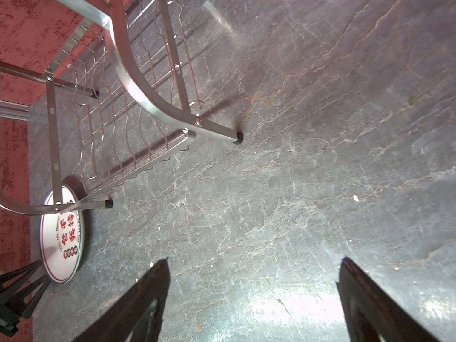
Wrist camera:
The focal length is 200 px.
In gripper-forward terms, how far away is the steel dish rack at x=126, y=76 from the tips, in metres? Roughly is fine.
0.09
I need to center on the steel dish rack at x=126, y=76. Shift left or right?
left
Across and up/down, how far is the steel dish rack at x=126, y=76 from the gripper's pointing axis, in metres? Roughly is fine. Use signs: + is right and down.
-0.09, -0.07
